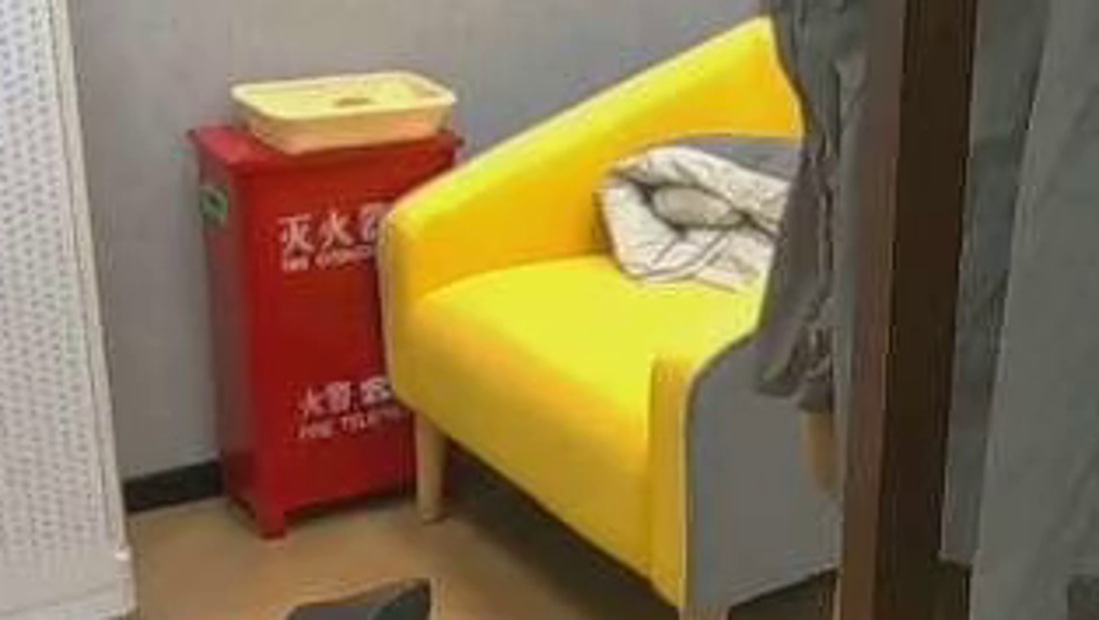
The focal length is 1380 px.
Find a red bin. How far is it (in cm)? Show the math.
Position in the image: (313, 429)
Endpoints: (313, 504), (325, 150)
Span in the image = sqrt((325 - 313)**2 + (504 - 150)**2) = 354 px
Actual span ~ 52.5 cm
Distance = focal length * actual span / span in the image = 1380 * 52.5 / 354 = 204.7 cm
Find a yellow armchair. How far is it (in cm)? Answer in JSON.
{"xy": [593, 383], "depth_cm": 160.6}
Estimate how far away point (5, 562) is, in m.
1.607
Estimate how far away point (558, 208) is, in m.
2.016
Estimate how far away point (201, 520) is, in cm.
205.0
